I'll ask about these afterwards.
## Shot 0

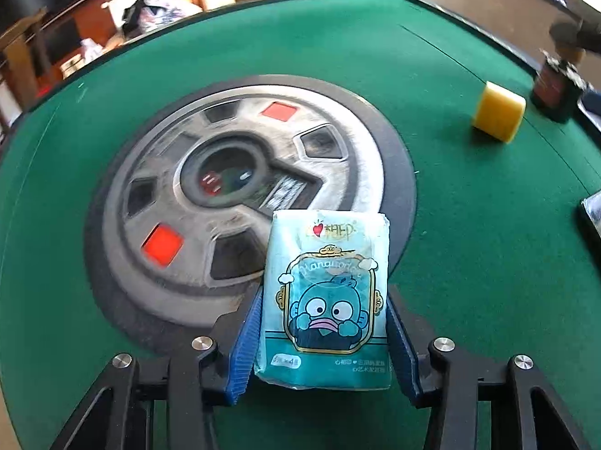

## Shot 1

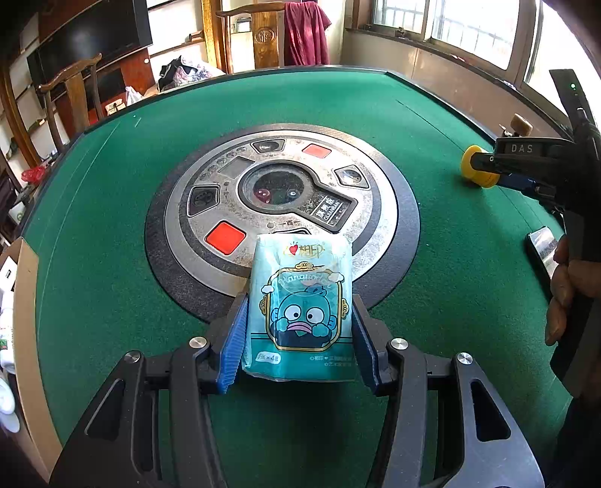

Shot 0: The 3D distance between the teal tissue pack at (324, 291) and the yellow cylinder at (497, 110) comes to 179 mm.
